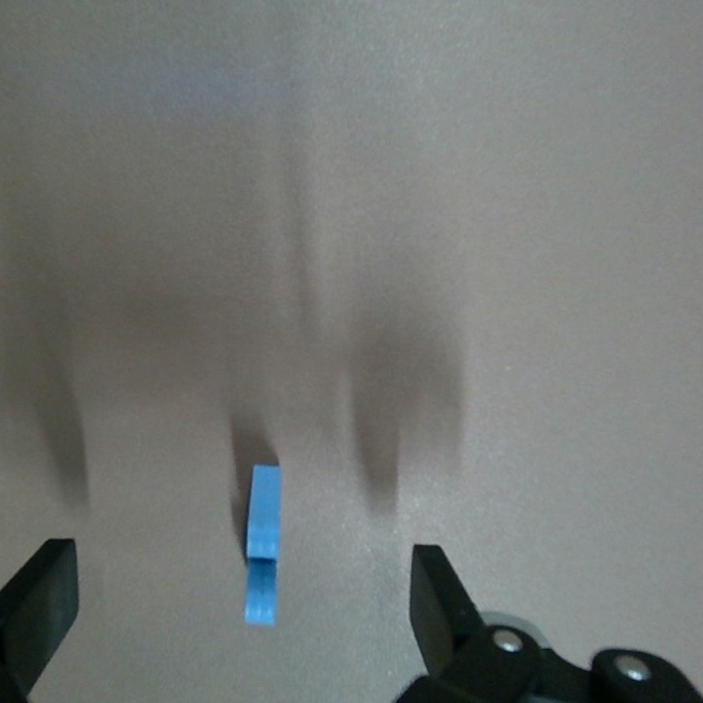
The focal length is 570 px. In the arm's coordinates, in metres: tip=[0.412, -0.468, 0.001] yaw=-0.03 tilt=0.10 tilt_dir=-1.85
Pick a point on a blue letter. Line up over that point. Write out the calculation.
Blue letter: pixel (264, 545)
Going straight down, the gripper lands at: (245, 572)
Gap right in the image ≈ 0.007 m
Gap up in the image ≈ 0.017 m
Image right, in the arm's axes = (cos(yaw), sin(yaw)) = (cos(-0.03), sin(-0.03)) = (1.000, -0.030)
Image up, in the arm's axes = (-sin(yaw), cos(yaw)) = (0.030, 1.000)
Move = gap right × image right + gap up × image up = 0.007 × (1.000, -0.030) + 0.017 × (0.030, 1.000) = (0.008, 0.017) m
Target = tip + move = (0.412, -0.468) + (0.008, 0.017) = (0.420, -0.451) m
Distance to move = √(0.008² + 0.017²) = 0.019 m
Lined up to begin with (within 0.02 m)? 0.019 < 0.02, so yes
